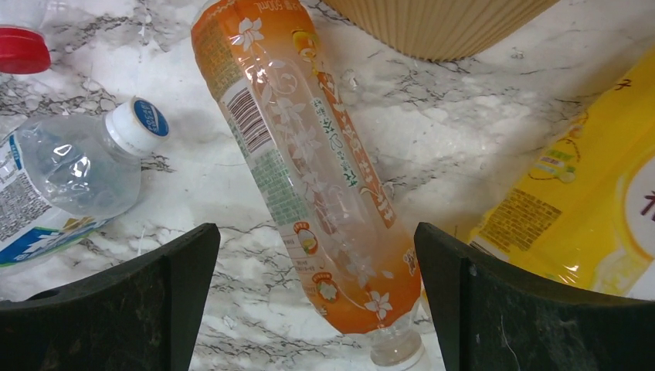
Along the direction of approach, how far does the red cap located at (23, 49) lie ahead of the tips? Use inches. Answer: roughly 4.4in
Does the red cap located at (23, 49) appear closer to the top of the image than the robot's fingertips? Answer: yes
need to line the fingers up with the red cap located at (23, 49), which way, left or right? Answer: left
